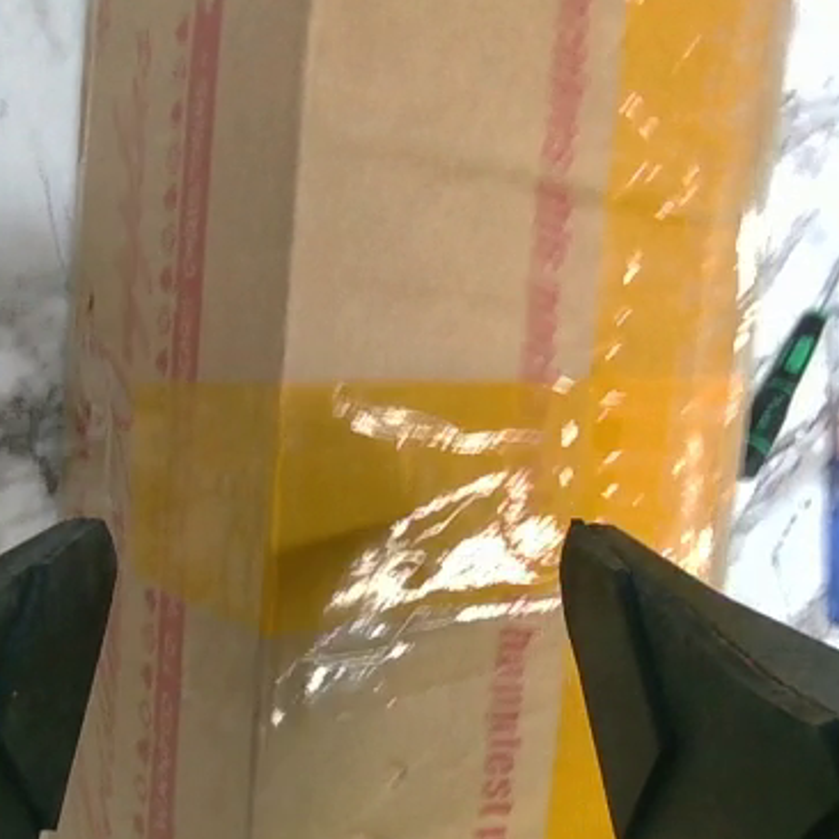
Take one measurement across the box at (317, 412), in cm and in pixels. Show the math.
Physical size ≈ 17.8 cm
Opposite edges: (68, 397), (734, 439)
Apparent size = √((734 − 68)² + (439 − 397)²) = 667 px
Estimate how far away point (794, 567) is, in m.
0.477
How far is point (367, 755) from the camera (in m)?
0.164
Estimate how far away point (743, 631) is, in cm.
9.5
